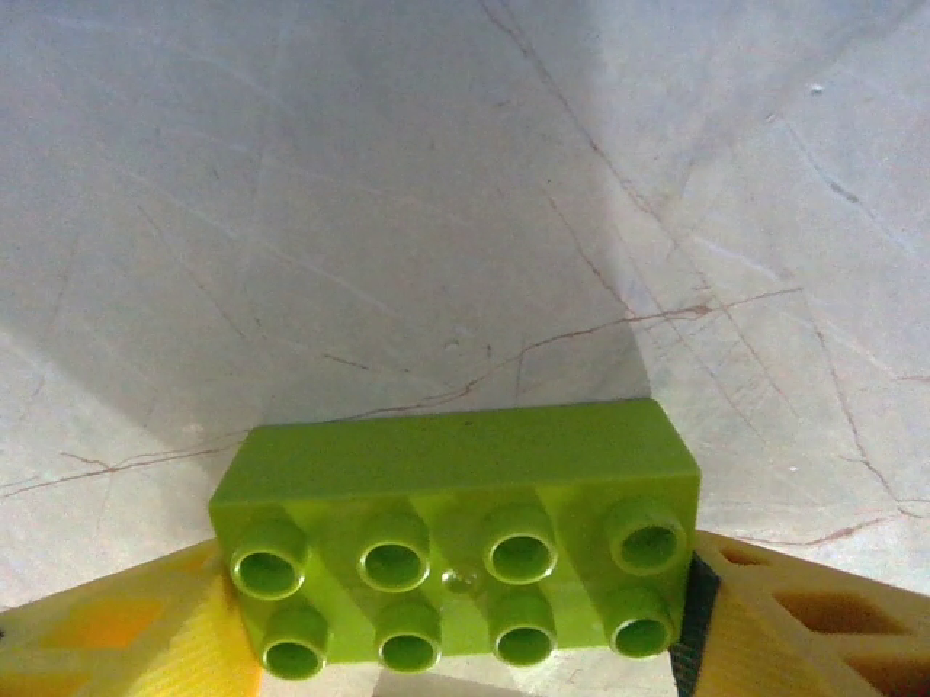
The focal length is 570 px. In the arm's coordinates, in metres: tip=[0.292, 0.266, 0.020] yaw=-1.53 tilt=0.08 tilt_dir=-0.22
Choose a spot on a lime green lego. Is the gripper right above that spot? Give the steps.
Lime green lego: at (465, 552)
Where the gripper would land: (467, 565)
Gap right in the image ≈ 0.000 m
Gap up in the image ≈ 0.015 m
Image right, in the arm's axes = (cos(yaw), sin(yaw)) = (cos(-1.53), sin(-1.53)) = (0.041, -0.999)
Image up, in the arm's axes = (-sin(yaw), cos(yaw)) = (0.999, 0.041)
Move = gap right × image right + gap up × image up = 0.000 × (0.041, -0.999) + 0.015 × (0.999, 0.041) = (0.015, 0.001) m
New position = tip + move = (0.292, 0.266) + (0.015, 0.001) = (0.307, 0.267) m
Distance to move = √(0.015² + 0.001²) = 0.015 m
Lined up (within 0.02 m)? 0.015 < 0.02, so yes
